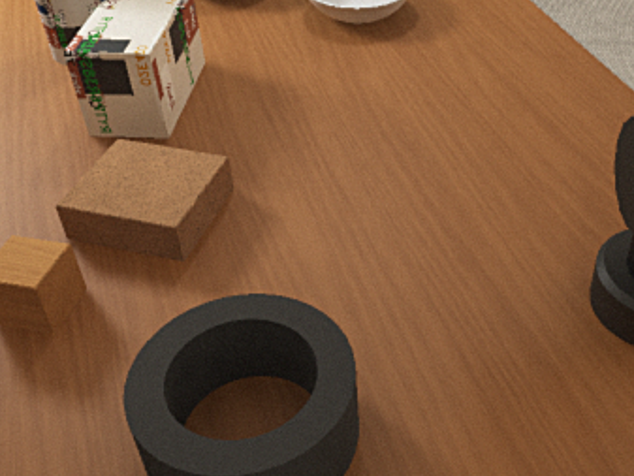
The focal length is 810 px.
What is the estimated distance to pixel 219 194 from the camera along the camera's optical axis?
58.1cm

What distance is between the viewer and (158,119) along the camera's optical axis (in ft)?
2.122

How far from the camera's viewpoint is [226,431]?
0.445 meters

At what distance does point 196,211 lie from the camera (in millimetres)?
552

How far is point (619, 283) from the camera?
0.456 metres

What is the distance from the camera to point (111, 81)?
2.066 ft

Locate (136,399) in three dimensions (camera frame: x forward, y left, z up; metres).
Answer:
(0.405, 0.087, -0.078)

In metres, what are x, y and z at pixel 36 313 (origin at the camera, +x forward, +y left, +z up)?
(0.499, 0.163, -0.044)

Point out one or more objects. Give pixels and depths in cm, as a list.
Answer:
- cube (31, 283): 48.6 cm
- box (147, 198): 55.3 cm

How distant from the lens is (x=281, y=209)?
583 mm

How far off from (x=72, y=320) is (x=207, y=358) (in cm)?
11.3

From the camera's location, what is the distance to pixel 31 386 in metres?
0.480
